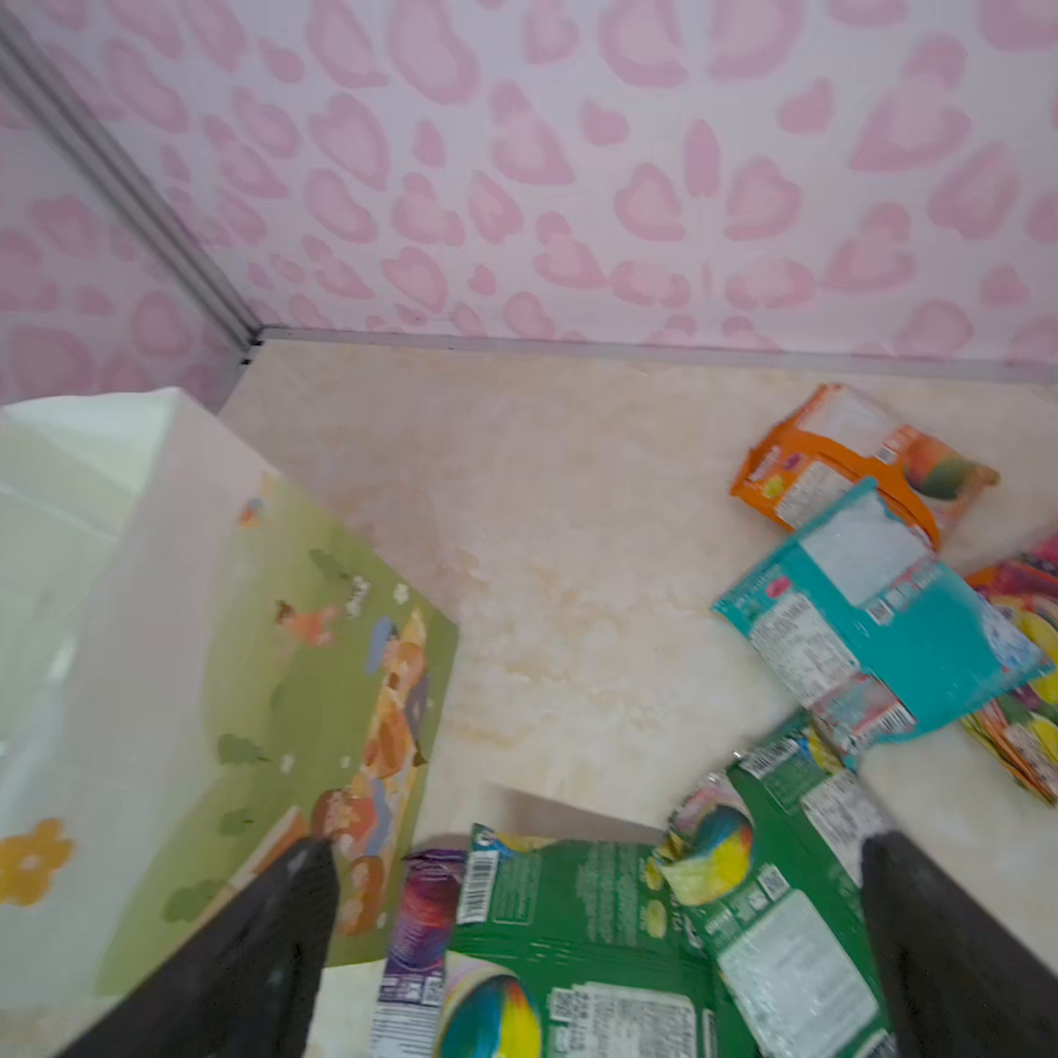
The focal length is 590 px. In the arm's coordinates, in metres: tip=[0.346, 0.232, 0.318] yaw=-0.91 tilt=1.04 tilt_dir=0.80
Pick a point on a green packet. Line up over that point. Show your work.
Green packet: at (577, 964)
Where the gripper would land: (704, 911)
Offset right in the picture ≈ -0.065 m
Offset up in the picture ≈ -0.022 m
Picture right, in the arm's axes = (cos(yaw), sin(yaw)) = (cos(-0.91), sin(-0.91)) = (0.614, -0.790)
Picture up, in the arm's axes = (-sin(yaw), cos(yaw)) = (0.790, 0.614)
Move = offset right × picture right + offset up × picture up = -0.065 × (0.614, -0.790) + (-0.022) × (0.790, 0.614) = (-0.057, 0.038) m
New position = tip + move = (0.346, 0.232) + (-0.057, 0.038) = (0.289, 0.270) m
Distance to move = √((-0.057)² + 0.038²) = 0.069 m
Already lined up (within 0.02 m)? 0.069 ≥ 0.02, so no
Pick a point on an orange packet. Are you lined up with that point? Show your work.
Orange packet: at (841, 443)
Where the gripper would land: (704, 911)
Offset right in the picture ≈ 0.132 m
Offset up in the picture ≈ 0.279 m
Picture right, in the arm's axes = (cos(yaw), sin(yaw)) = (cos(-0.91), sin(-0.91)) = (0.614, -0.790)
Picture up, in the arm's axes = (-sin(yaw), cos(yaw)) = (0.790, 0.614)
Move = offset right × picture right + offset up × picture up = 0.132 × (0.614, -0.790) + 0.279 × (0.790, 0.614) = (0.301, 0.067) m
New position = tip + move = (0.346, 0.232) + (0.301, 0.067) = (0.647, 0.299) m
Distance to move = √(0.301² + 0.067²) = 0.308 m
Lined up (within 0.02 m)? 0.308 ≥ 0.02, so no
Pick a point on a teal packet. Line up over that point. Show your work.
Teal packet: at (882, 644)
Where the gripper would land: (704, 911)
Offset right in the picture ≈ 0.123 m
Offset up in the picture ≈ 0.131 m
Picture right, in the arm's axes = (cos(yaw), sin(yaw)) = (cos(-0.91), sin(-0.91)) = (0.614, -0.790)
Picture up, in the arm's axes = (-sin(yaw), cos(yaw)) = (0.790, 0.614)
Move = offset right × picture right + offset up × picture up = 0.123 × (0.614, -0.790) + 0.131 × (0.790, 0.614) = (0.179, -0.017) m
New position = tip + move = (0.346, 0.232) + (0.179, -0.017) = (0.525, 0.215) m
Distance to move = √(0.179² + (-0.017)²) = 0.180 m
Already lined up (within 0.02 m)? 0.180 ≥ 0.02, so no
